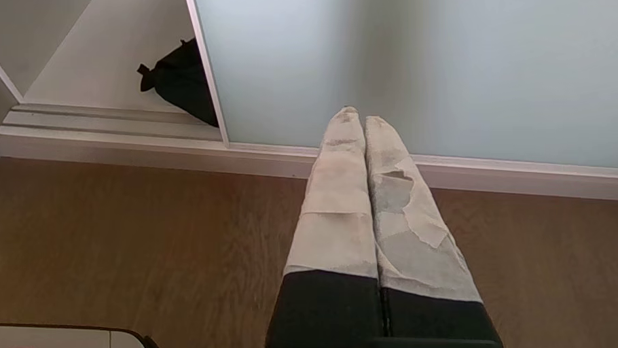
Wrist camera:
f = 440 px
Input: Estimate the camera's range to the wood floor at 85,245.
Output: 85.0 centimetres
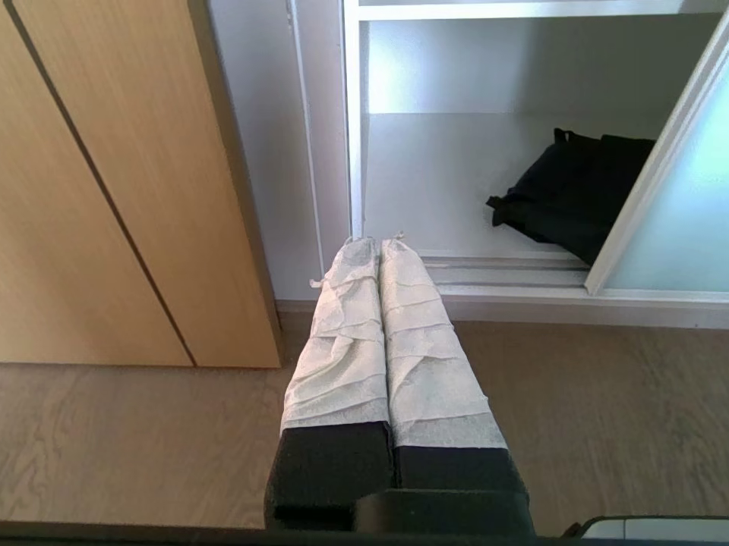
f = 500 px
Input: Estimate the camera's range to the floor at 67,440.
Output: 78.9 centimetres
